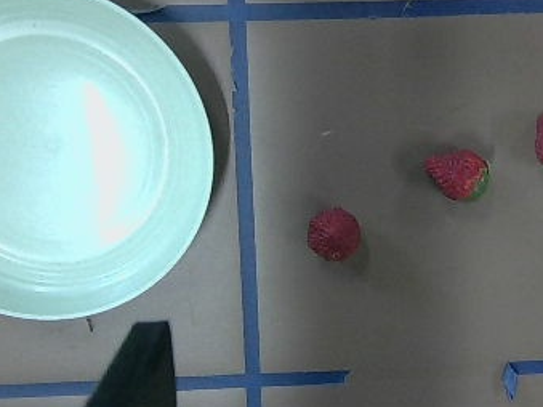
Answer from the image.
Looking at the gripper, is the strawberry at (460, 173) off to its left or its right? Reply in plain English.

Confirmed: right.

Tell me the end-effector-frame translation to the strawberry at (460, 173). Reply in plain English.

You'd move 5.1 cm to the right, 2.9 cm down and 27.9 cm forward.

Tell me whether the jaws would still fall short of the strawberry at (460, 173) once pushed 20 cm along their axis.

Yes.

